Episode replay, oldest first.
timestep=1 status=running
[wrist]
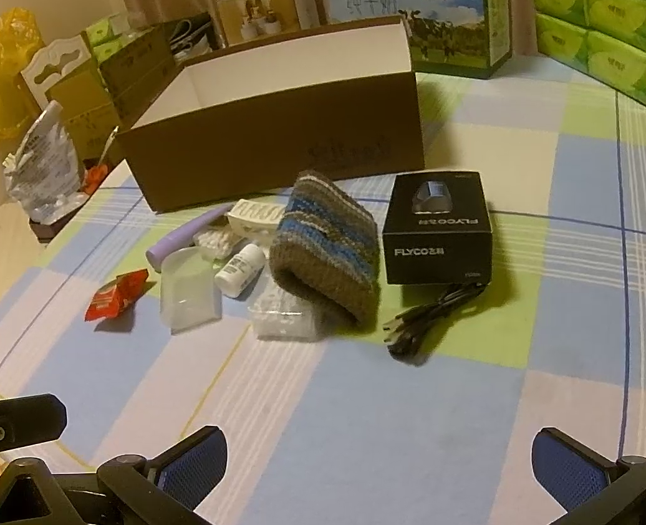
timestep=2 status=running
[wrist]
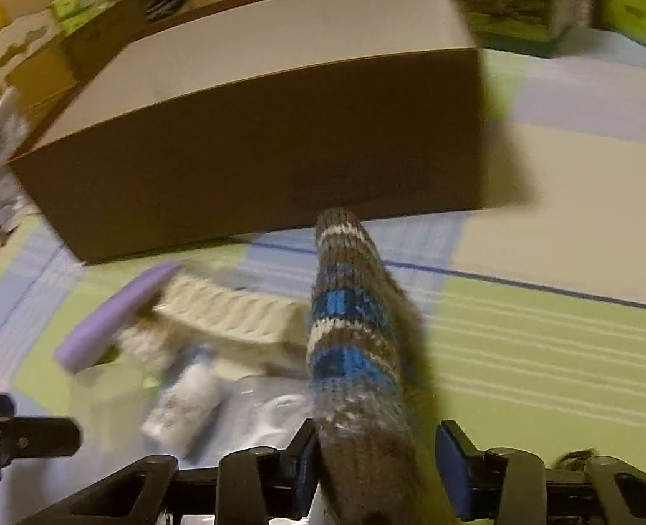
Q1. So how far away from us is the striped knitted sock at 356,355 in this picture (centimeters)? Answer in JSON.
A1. {"result_cm": 14}

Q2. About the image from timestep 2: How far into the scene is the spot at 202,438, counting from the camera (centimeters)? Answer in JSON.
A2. {"result_cm": 24}

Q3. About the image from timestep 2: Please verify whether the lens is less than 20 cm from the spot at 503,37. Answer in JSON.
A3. {"result": false}

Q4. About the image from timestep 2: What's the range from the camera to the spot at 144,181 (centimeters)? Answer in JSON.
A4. {"result_cm": 31}

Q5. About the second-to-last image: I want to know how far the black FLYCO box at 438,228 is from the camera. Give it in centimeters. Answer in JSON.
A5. {"result_cm": 33}

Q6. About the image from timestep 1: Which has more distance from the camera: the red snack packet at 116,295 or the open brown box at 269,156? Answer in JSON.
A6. {"result": "open brown box"}

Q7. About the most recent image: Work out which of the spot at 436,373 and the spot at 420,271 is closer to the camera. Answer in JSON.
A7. {"result": "spot at 436,373"}

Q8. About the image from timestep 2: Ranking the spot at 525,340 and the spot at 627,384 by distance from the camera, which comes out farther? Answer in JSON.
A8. {"result": "spot at 525,340"}

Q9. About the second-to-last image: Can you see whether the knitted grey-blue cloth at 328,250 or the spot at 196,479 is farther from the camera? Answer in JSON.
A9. {"result": "knitted grey-blue cloth at 328,250"}

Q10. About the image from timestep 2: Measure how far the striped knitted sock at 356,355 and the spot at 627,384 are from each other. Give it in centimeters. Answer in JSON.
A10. {"result_cm": 16}

